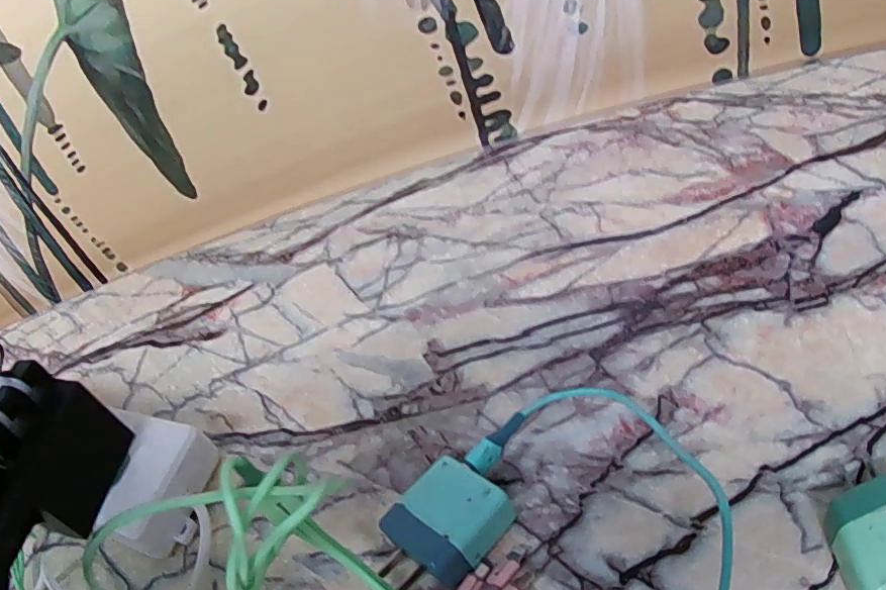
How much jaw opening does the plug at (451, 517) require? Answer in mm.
I'd estimate 44 millimeters.
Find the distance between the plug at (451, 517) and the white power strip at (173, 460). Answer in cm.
That's roughly 17.4 centimeters.
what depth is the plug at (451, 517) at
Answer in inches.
I'd say 10.8 inches.
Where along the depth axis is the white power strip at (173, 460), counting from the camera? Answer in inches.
Depth: 13.7 inches.
